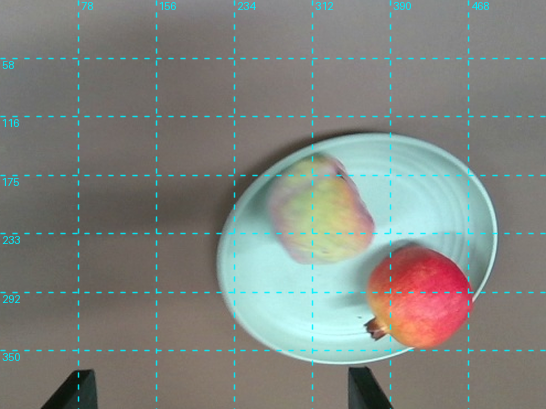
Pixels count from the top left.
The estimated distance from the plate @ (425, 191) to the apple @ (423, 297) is 84 millimeters.
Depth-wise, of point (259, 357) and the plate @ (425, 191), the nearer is the plate @ (425, 191).
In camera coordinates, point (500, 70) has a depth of 311 millimeters.
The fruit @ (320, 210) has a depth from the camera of 268 millimeters.
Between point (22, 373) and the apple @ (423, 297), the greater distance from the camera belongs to point (22, 373).
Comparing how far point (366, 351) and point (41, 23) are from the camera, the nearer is point (41, 23).
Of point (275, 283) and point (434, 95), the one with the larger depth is point (275, 283).
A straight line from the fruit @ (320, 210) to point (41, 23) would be 222 millimeters long.
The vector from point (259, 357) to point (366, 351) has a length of 107 millimeters.
